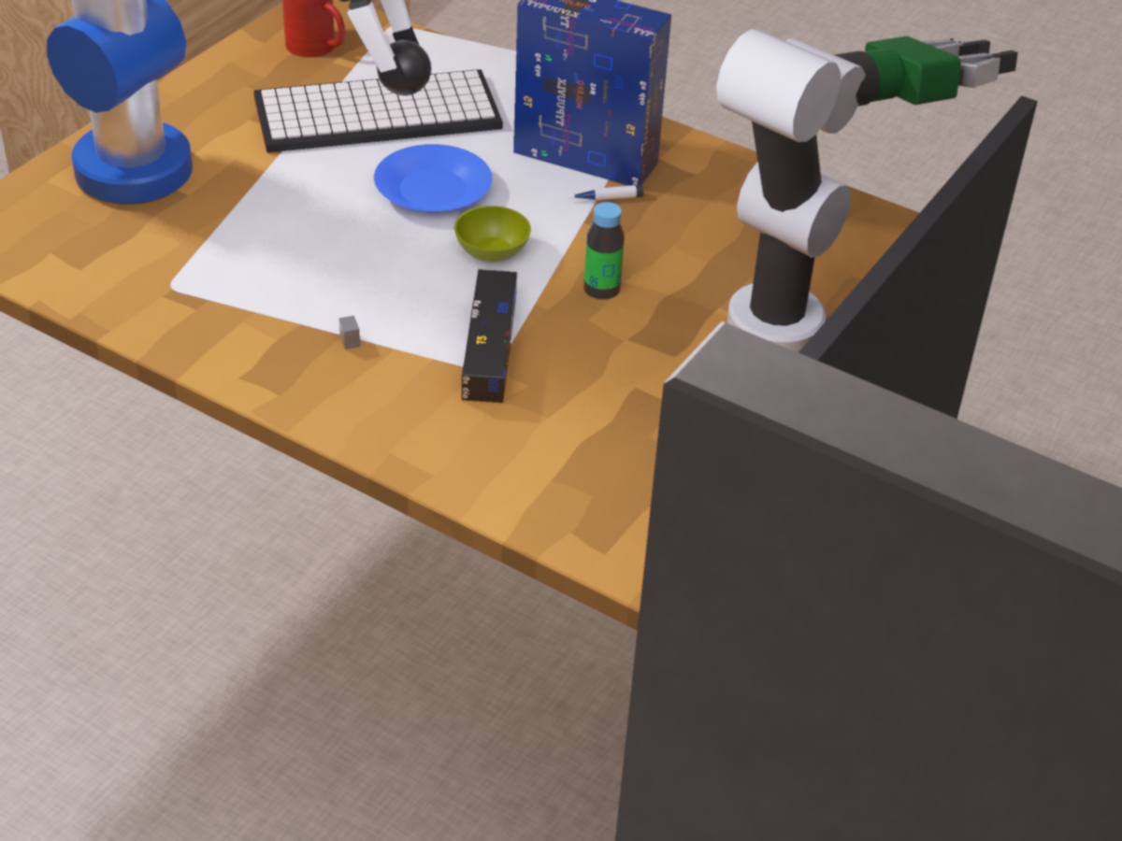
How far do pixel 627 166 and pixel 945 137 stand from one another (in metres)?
1.653

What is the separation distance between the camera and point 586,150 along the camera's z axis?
2.229 m

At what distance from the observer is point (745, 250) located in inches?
84.52

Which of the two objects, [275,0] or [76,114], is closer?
[76,114]

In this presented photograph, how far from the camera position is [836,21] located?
4.022m

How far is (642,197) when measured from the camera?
87.37 inches

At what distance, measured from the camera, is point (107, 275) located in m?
2.061

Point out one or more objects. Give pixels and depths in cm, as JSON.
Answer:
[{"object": "bottle", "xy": [604, 252], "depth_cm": 202.1}, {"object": "plate", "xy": [433, 178], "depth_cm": 222.4}]

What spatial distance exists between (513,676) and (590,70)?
0.902 meters

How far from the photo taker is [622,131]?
218.8 centimetres

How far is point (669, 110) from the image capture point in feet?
12.213

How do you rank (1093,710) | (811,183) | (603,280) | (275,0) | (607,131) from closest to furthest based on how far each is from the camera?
(1093,710) < (811,183) < (603,280) < (607,131) < (275,0)

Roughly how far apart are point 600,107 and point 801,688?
4.150ft

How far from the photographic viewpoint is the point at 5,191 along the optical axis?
217.3 centimetres

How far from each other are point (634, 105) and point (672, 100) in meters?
1.626

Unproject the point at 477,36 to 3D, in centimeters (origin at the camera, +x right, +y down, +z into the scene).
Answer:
(-18.0, -82.7, 390.9)

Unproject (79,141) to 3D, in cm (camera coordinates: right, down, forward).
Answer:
(-58.3, -33.8, 219.6)

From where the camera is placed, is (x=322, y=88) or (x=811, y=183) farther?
(x=322, y=88)
